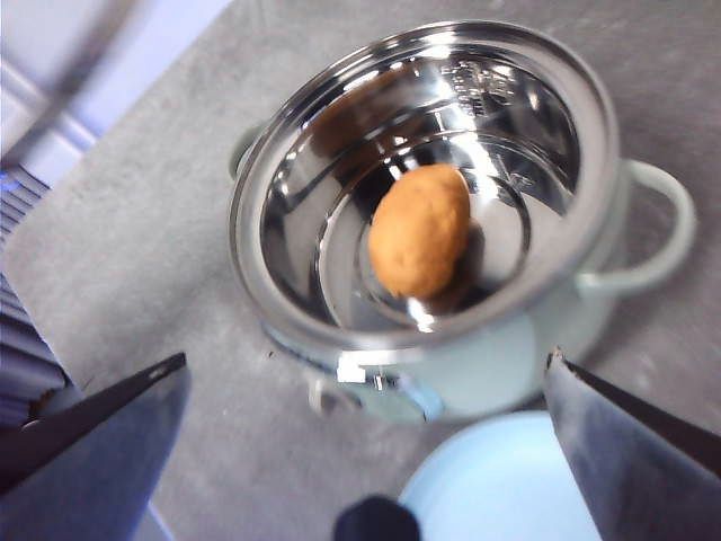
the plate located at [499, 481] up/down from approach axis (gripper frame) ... 0.168 m down
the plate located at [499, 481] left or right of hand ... Right
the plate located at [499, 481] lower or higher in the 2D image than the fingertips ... Lower
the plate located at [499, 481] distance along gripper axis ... 0.134 m
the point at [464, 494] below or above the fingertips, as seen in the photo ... Below
